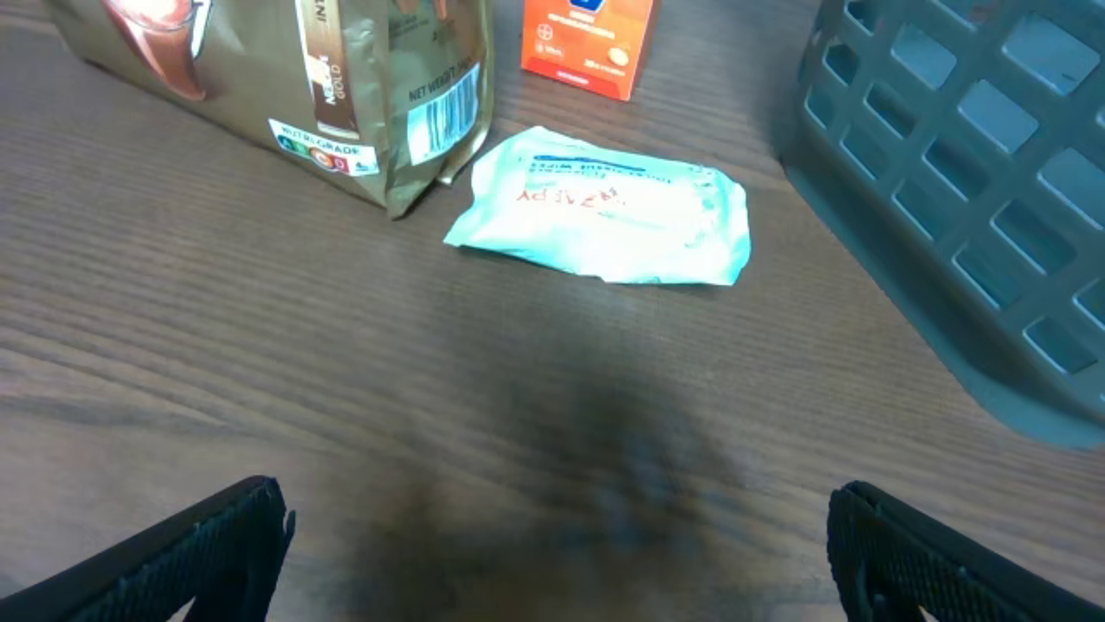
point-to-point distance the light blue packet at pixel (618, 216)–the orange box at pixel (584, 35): 13 cm.
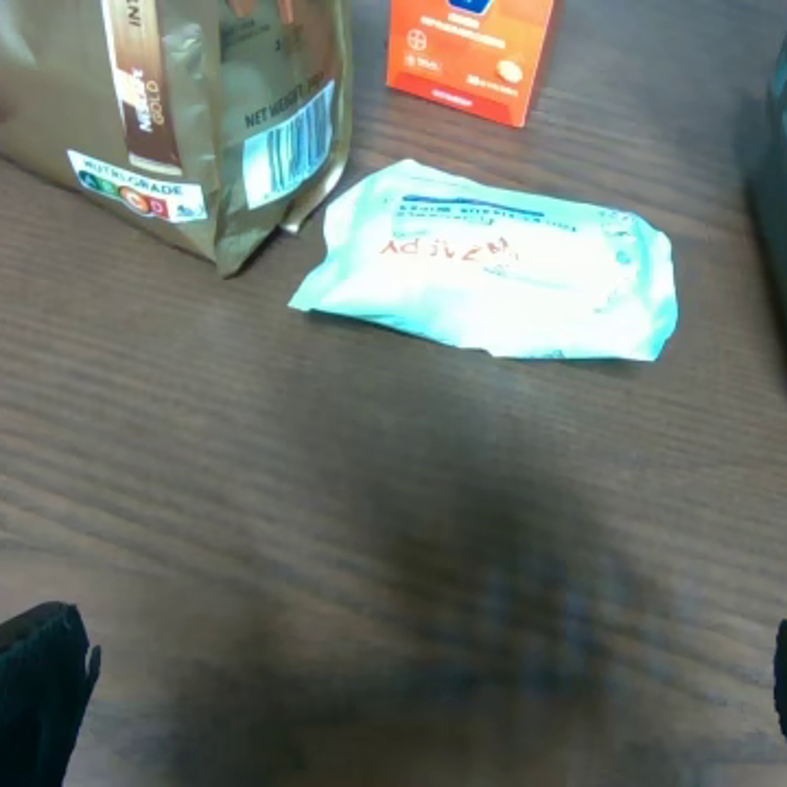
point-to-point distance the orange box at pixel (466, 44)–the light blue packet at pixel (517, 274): 13 cm.
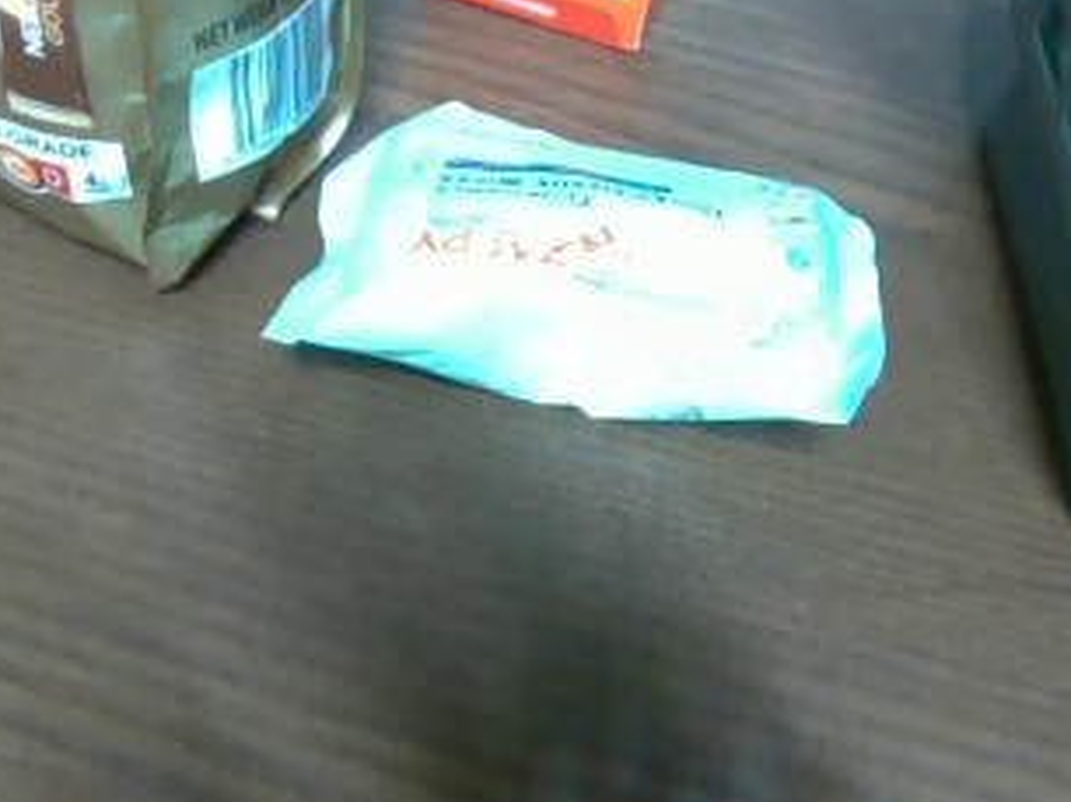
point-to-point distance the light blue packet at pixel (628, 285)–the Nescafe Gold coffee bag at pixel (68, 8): 12 cm.
